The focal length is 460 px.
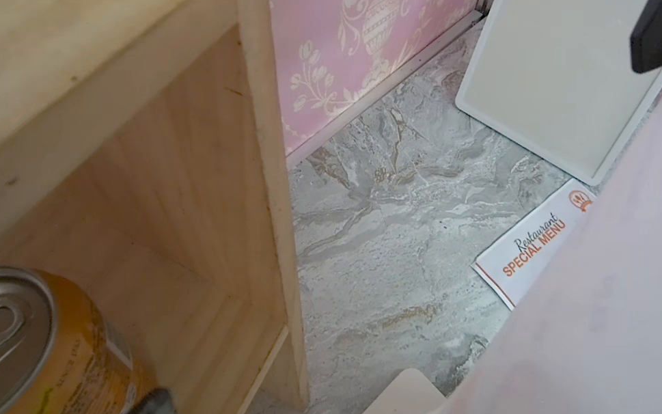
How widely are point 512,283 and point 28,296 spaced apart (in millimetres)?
481

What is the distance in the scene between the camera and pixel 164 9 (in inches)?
3.93

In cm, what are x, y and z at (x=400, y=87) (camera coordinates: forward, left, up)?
(70.7, -11.3, 18.0)

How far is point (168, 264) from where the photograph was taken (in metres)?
0.31

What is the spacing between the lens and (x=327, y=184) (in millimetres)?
610

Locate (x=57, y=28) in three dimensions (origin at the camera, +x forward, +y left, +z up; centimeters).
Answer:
(9.6, 5.5, 3.4)

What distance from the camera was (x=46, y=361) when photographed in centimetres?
16.7

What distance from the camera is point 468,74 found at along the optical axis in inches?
25.13

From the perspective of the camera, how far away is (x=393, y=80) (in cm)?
71.4

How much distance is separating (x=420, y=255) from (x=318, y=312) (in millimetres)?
135

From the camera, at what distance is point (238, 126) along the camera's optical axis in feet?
0.52

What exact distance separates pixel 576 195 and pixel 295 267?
0.50m

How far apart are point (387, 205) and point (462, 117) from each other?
194mm

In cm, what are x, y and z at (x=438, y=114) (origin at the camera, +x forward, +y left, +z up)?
(67.3, -16.6, 13.3)

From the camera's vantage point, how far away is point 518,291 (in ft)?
1.73

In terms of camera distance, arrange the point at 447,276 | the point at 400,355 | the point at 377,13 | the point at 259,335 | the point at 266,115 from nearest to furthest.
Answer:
the point at 266,115
the point at 259,335
the point at 400,355
the point at 447,276
the point at 377,13

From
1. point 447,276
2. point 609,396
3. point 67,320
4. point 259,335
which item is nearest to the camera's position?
point 609,396

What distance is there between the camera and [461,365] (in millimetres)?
489

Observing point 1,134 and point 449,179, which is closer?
point 1,134

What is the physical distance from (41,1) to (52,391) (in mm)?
121

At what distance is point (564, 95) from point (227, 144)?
0.55m

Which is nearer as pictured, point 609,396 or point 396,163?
point 609,396

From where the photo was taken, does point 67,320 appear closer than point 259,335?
Yes
